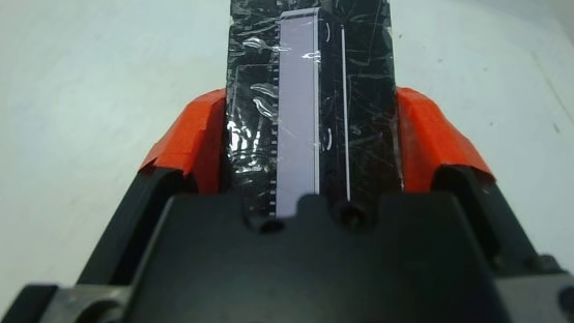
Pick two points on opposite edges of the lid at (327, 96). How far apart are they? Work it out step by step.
True size ~ 6.0 cm
Endpoints: (226, 103), (395, 93)
Size in pixels = sqrt((395 - 226)**2 + (103 - 93)**2) = 169 px
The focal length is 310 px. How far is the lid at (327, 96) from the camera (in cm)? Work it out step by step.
Distance = focal length * true size / size in pixels = 310 * 6.0 / 169 = 11.0 cm
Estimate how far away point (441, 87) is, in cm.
19.9
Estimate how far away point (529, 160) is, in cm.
18.2
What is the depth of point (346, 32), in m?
0.116
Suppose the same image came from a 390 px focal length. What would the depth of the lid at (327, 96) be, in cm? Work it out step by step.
Distance = focal length * true size / size in pixels = 390 * 6.0 / 169 = 13.8 cm
